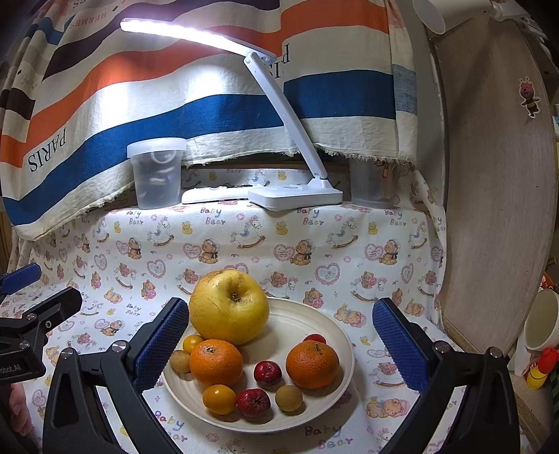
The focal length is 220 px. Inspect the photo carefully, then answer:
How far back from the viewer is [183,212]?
29.0cm

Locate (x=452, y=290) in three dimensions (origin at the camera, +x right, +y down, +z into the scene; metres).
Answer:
(0.265, 0.094, 0.250)

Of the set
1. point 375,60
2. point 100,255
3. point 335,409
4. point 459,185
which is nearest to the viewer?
point 335,409

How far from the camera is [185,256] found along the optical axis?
30.3 cm

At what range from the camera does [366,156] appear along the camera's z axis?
0.249 metres

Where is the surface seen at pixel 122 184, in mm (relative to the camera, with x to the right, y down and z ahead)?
(-263, -74, 298)

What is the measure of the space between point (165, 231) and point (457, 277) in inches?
17.28

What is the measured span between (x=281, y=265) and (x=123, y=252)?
0.264 meters

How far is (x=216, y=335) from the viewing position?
0.191 meters

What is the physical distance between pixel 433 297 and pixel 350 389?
0.226 meters

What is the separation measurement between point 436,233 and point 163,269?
1.424 ft

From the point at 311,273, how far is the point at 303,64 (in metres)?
0.302

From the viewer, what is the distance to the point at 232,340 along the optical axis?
0.195 m

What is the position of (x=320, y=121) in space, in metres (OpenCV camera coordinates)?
(0.054, -0.142, 0.269)

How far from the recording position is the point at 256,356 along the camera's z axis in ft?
0.679

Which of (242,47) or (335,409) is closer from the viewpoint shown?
(335,409)

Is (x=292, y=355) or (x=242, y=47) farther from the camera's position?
(x=242, y=47)

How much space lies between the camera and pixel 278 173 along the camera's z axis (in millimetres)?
391

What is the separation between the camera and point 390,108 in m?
0.218

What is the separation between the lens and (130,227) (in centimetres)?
28.7

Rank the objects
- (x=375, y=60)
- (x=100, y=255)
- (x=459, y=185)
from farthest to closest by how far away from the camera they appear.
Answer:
(x=100, y=255), (x=459, y=185), (x=375, y=60)

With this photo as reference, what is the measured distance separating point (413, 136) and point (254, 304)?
255 millimetres

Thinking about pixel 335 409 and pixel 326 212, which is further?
pixel 326 212
